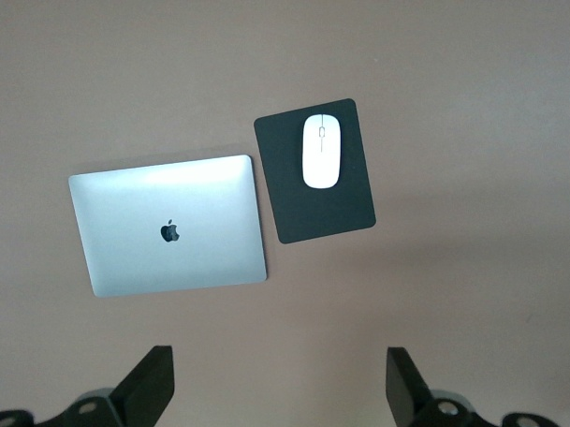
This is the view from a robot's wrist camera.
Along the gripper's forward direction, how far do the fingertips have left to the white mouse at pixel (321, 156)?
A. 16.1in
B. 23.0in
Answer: A
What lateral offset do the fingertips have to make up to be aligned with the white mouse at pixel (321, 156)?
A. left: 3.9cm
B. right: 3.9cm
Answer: B
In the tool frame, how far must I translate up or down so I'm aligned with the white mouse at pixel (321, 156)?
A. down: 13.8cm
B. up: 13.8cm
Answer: B
